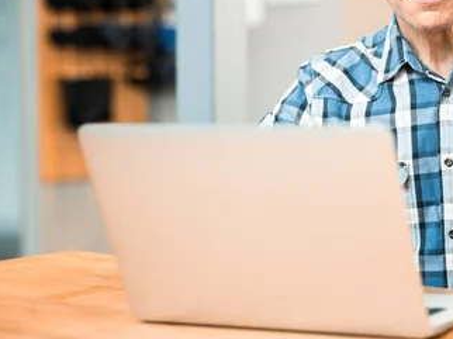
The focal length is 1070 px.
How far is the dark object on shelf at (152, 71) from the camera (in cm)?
615.6
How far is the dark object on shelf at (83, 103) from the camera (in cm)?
577.7
